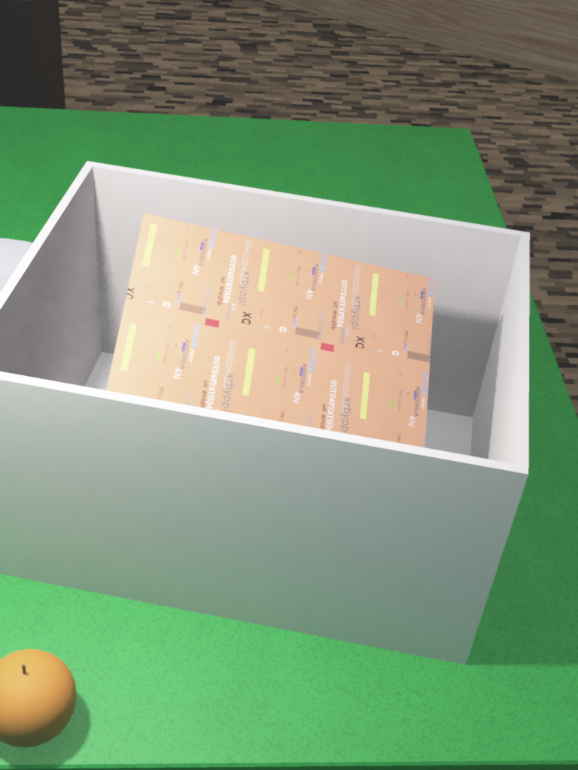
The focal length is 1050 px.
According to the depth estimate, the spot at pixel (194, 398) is 0.768 metres from the camera.
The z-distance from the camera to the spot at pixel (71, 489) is 0.786 metres.
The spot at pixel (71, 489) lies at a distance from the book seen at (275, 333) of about 0.193 metres.
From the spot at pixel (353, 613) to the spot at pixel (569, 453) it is 0.328 metres.
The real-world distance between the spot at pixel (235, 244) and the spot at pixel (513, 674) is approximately 0.407 metres.
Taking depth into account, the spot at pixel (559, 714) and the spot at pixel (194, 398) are 0.373 metres apart.
